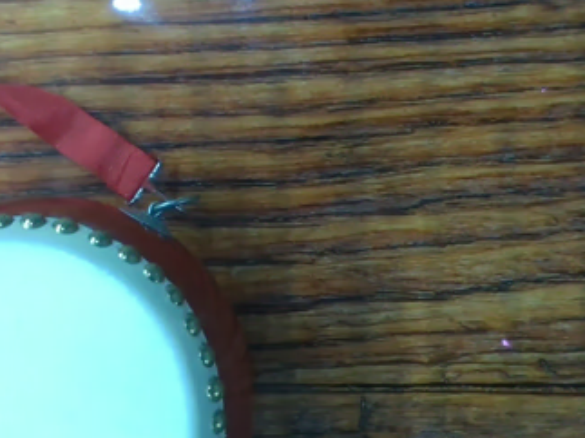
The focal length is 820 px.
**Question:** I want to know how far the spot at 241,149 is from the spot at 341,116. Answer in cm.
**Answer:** 5.5 centimetres

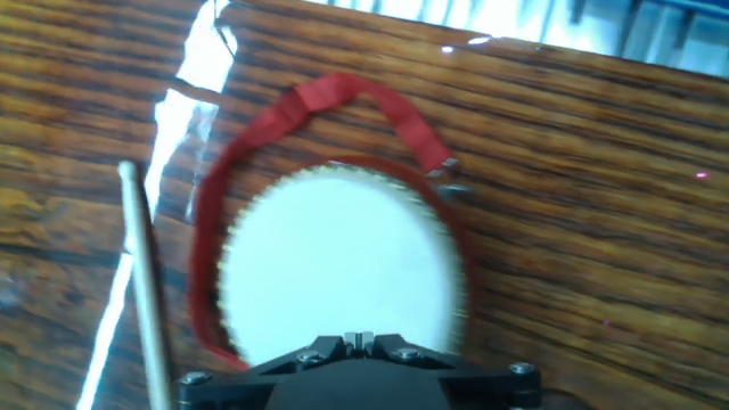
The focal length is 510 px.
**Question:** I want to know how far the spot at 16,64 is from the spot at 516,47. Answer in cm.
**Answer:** 47.3 centimetres

